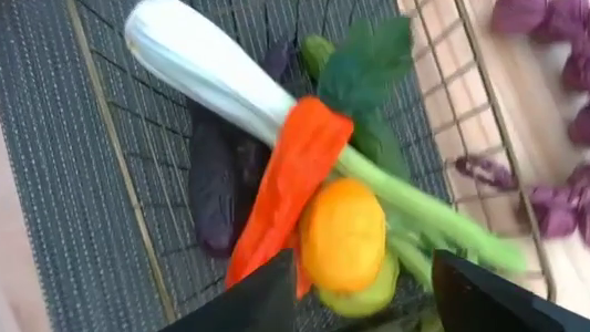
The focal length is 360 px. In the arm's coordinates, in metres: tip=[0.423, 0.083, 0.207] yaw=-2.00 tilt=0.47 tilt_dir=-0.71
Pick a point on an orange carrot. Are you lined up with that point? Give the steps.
Orange carrot: at (282, 189)
Going straight down, the gripper lands at: (326, 247)
Error right in the image ≈ -0.026 m
Error up in the image ≈ 0.035 m
Image right, in the arm's axes = (cos(yaw), sin(yaw)) = (cos(-2.00), sin(-2.00)) = (-0.416, -0.909)
Image up, in the arm's axes = (-sin(yaw), cos(yaw)) = (0.909, -0.416)
Move = error right × image right + error up × image up = -0.026 × (-0.416, -0.909) + 0.035 × (0.909, -0.416) = (0.043, 0.009) m
Goal = tip + move = (0.423, 0.083) + (0.043, 0.009) = (0.466, 0.092) m
Length of the move = √(0.043² + 0.009²) = 0.044 m
Lined up (within 0.02 m)? 0.044 ≥ 0.02, so no
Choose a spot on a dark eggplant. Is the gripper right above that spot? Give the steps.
Dark eggplant: at (210, 182)
Going straight down, the gripper lands at: (326, 247)
Error right in the image ≈ -0.078 m
Error up in the image ≈ 0.045 m
Image right, in the arm's axes = (cos(yaw), sin(yaw)) = (cos(-2.00), sin(-2.00)) = (-0.416, -0.909)
Image up, in the arm's axes = (-sin(yaw), cos(yaw)) = (0.909, -0.416)
Move = error right × image right + error up × image up = -0.078 × (-0.416, -0.909) + 0.045 × (0.909, -0.416) = (0.073, 0.052) m
Goal = tip + move = (0.423, 0.083) + (0.073, 0.052) = (0.496, 0.135) m
Length of the move = √(0.073² + 0.052²) = 0.090 m
Lined up (within 0.02 m)? 0.090 ≥ 0.02, so no
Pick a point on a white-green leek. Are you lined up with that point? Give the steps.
White-green leek: at (205, 61)
Going straight down, the gripper lands at: (326, 247)
Error right in the image ≈ -0.074 m
Error up in the image ≈ 0.113 m
Image right, in the arm's axes = (cos(yaw), sin(yaw)) = (cos(-2.00), sin(-2.00)) = (-0.416, -0.909)
Image up, in the arm's axes = (-sin(yaw), cos(yaw)) = (0.909, -0.416)
Move = error right × image right + error up × image up = -0.074 × (-0.416, -0.909) + 0.113 × (0.909, -0.416) = (0.134, 0.020) m
Goal = tip + move = (0.423, 0.083) + (0.134, 0.020) = (0.557, 0.103) m
Length of the move = √(0.134² + 0.020²) = 0.135 m
Lined up (within 0.02 m)? 0.135 ≥ 0.02, so no
